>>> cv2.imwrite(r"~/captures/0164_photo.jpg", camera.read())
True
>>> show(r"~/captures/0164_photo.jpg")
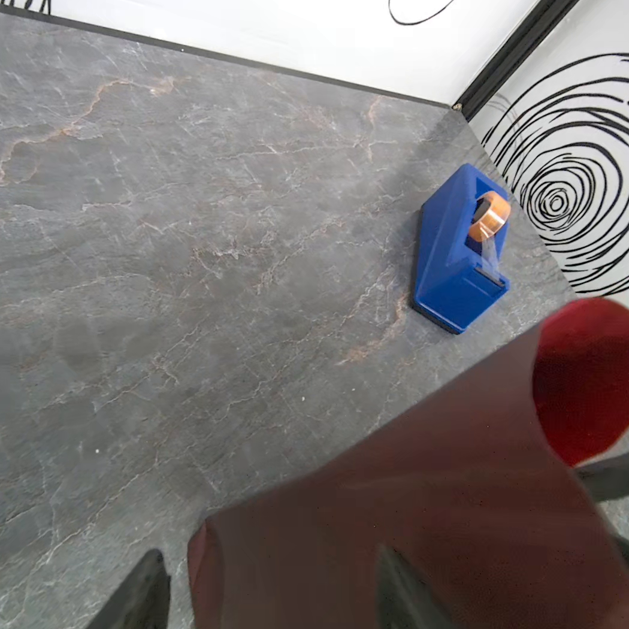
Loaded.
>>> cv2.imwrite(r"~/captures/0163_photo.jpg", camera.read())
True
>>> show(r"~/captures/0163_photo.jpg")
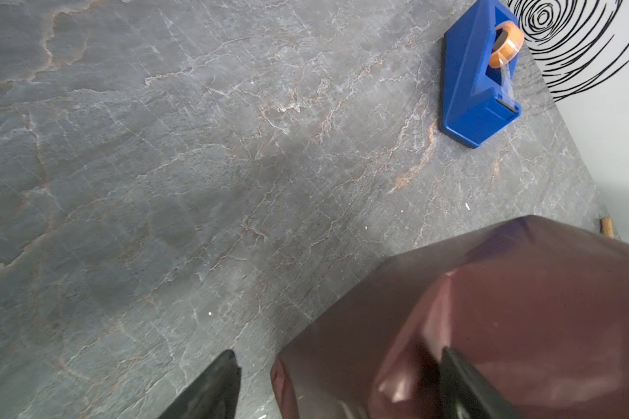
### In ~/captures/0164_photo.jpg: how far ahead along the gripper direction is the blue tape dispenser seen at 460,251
30 cm

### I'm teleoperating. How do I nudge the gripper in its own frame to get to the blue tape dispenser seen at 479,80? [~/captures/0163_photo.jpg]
right: 15 cm, up: 7 cm, forward: 26 cm

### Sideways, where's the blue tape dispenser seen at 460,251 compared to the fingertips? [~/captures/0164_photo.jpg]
right: 17 cm

